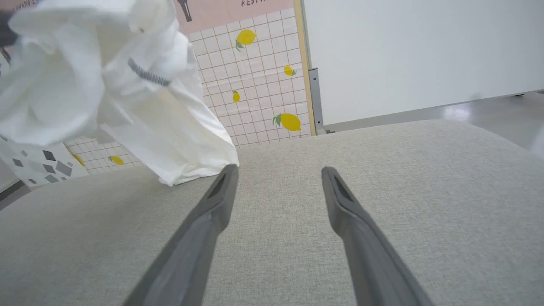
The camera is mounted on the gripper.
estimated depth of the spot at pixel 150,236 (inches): 10
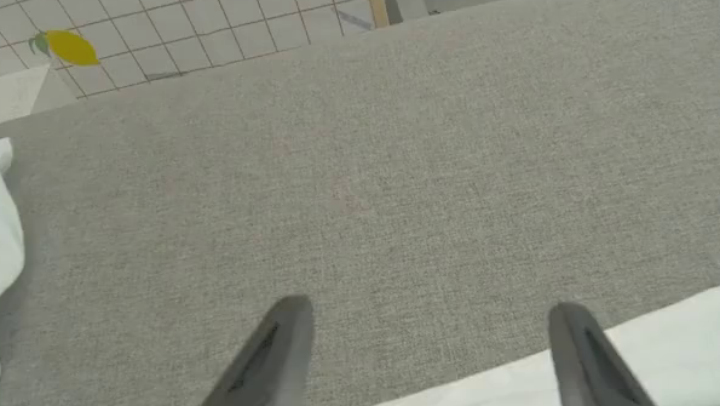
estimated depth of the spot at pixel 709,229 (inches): 9
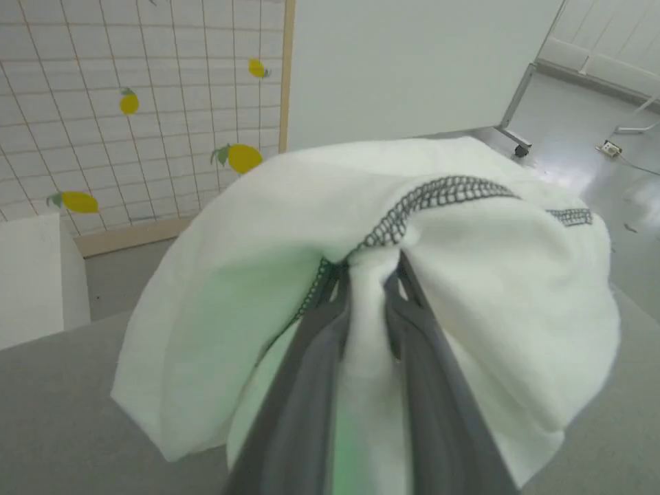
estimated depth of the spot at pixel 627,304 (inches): 19
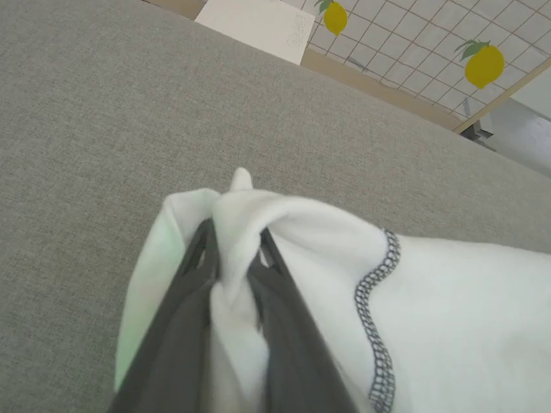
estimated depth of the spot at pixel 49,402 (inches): 5
